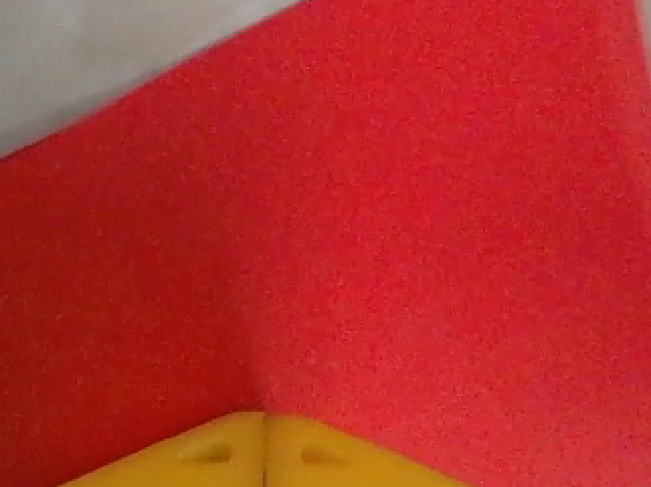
Looking at the spot at (x=426, y=264) and the spot at (x=240, y=159), what sits nearer the lens is the spot at (x=240, y=159).
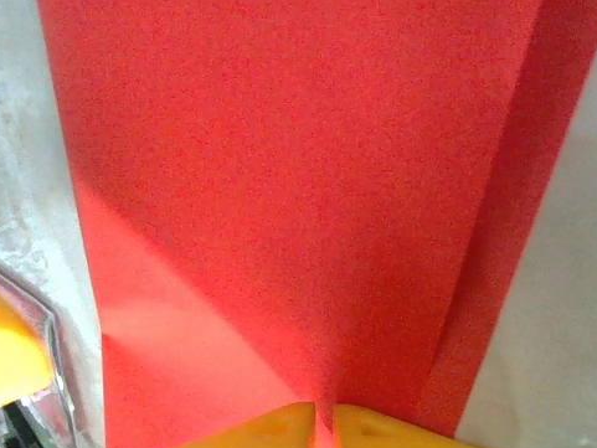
Looking at the spot at (x=92, y=78) and the spot at (x=587, y=412), what sits nearer the lens is the spot at (x=587, y=412).
